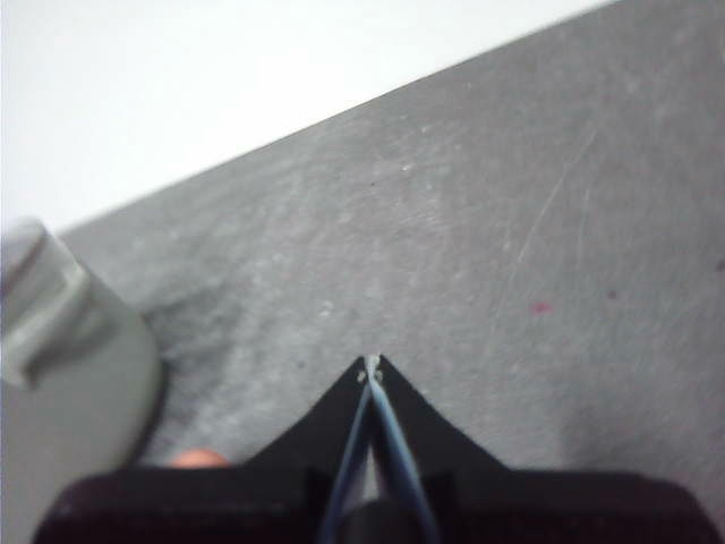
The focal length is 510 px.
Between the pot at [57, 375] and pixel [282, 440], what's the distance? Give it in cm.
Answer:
25.4 centimetres
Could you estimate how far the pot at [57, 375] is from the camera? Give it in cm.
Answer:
28.4 centimetres
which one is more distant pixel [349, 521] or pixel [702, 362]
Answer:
pixel [702, 362]
